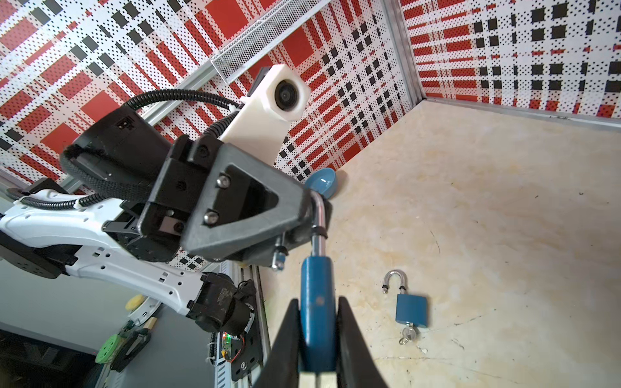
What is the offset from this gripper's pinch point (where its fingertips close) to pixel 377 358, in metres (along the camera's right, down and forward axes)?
(0.097, 0.192, 0.238)

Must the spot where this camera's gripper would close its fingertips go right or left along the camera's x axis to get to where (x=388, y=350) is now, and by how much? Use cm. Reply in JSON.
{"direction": "right", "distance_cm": 11.4}

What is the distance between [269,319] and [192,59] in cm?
63.5

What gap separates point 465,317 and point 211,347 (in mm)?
525

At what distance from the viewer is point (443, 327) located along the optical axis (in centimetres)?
31.4

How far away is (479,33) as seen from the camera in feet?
1.638

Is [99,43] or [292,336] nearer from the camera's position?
[292,336]

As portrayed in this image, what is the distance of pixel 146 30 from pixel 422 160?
0.701 m

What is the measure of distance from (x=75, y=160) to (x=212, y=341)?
0.506 meters

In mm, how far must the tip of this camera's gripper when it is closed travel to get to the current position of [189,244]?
79

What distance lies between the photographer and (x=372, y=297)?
39.5 centimetres

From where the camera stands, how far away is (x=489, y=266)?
0.332 meters

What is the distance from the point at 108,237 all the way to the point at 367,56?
734mm

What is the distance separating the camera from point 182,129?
0.588 m

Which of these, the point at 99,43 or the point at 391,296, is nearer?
the point at 391,296

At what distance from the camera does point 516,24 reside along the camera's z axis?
435 millimetres

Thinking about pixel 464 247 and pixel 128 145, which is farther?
pixel 464 247

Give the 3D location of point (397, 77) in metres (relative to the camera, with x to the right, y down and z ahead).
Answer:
(0.283, -0.355, 0.738)

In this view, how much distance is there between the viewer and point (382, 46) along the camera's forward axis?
0.678 meters

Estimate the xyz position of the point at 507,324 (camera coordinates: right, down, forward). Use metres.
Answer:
(0.250, 0.164, 0.281)

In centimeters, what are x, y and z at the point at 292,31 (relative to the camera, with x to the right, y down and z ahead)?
(-5.4, -36.6, 53.8)

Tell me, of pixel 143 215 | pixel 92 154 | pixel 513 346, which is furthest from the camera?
pixel 513 346

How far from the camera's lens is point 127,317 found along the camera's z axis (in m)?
0.766

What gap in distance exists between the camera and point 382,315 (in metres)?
0.369

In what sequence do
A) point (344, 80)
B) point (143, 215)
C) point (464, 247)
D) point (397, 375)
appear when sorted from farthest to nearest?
point (344, 80)
point (464, 247)
point (397, 375)
point (143, 215)

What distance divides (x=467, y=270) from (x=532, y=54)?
441 mm

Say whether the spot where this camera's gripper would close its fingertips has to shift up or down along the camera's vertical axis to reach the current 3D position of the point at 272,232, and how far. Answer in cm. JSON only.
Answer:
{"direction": "up", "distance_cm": 3.1}
